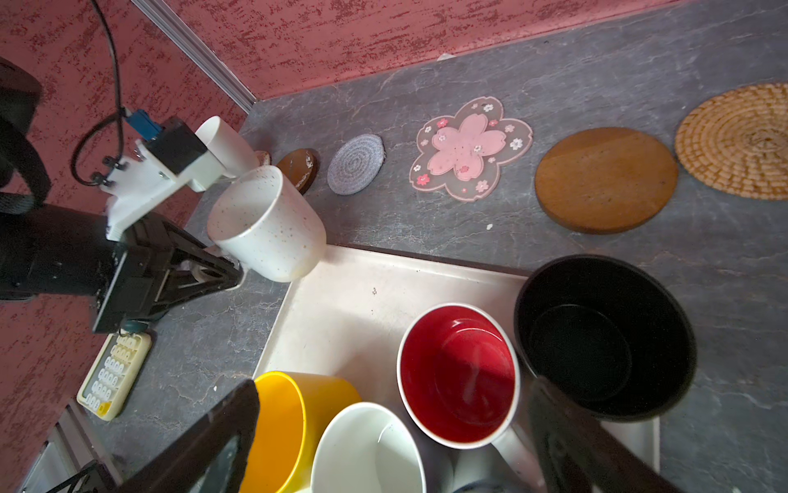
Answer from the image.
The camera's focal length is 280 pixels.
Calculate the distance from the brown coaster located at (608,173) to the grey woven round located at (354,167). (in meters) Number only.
0.322
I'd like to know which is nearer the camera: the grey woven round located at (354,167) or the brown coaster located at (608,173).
brown coaster
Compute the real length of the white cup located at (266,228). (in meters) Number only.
0.124
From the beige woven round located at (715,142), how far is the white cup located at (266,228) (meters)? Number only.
0.406
